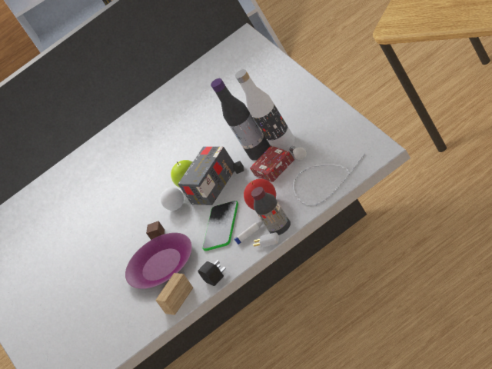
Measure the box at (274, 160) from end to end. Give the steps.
Actual span ≈ 9.0 cm
Edges: (258, 177), (285, 150)
Apparent span = √((285 − 258)² + (177 − 150)²) = 38 px
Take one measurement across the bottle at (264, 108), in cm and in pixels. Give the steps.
Actual span ≈ 5.8 cm
Edges: (252, 116), (273, 103)
Apparent span = √((273 − 252)² + (116 − 103)²) = 25 px
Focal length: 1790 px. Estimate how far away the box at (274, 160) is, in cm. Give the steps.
Distance from the camera = focal length × actual span / apparent span = 1790 × 9.0 / 38 = 423.9 cm
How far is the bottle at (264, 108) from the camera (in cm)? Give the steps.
Distance from the camera = focal length × actual span / apparent span = 1790 × 5.8 / 25 = 415.3 cm
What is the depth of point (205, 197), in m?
4.279
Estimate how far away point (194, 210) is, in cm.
431.1
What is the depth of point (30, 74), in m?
4.627
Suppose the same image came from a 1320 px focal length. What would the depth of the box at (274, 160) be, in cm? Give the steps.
Distance from the camera = focal length × actual span / apparent span = 1320 × 9.0 / 38 = 312.6 cm
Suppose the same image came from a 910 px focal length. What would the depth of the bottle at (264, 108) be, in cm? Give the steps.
Distance from the camera = focal length × actual span / apparent span = 910 × 5.8 / 25 = 211.1 cm
